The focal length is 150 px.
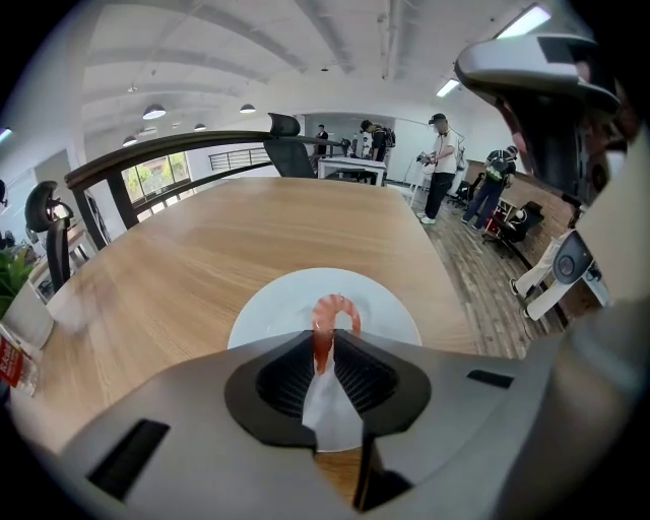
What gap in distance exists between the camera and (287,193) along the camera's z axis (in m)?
0.445

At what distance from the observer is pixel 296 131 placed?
985mm

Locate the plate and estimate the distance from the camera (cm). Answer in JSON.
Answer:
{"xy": [275, 306], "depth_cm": 13.5}

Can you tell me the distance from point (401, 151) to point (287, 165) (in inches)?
206.43

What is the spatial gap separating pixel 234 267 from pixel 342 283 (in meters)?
0.137

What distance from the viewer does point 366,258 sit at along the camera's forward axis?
20.6 cm

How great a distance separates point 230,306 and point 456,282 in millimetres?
1701

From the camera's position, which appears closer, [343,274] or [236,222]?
[343,274]

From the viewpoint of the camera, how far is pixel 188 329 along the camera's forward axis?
0.359 ft

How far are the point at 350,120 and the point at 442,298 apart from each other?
6.165 meters

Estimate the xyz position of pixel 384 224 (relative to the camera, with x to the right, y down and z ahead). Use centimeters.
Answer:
(12.4, -6.5, 29.2)

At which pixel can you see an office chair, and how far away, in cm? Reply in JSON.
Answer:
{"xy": [289, 151], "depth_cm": 99.8}

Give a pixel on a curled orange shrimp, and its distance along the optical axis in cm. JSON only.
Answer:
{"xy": [326, 324], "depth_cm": 9.9}

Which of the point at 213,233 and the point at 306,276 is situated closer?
the point at 306,276

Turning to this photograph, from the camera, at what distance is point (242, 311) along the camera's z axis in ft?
0.398

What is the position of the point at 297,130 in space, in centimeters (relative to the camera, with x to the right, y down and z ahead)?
(-19.7, -99.2, 98.9)

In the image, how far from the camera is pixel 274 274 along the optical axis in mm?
175

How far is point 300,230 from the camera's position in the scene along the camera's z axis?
0.860ft

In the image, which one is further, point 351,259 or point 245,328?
point 351,259

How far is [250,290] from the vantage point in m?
0.154
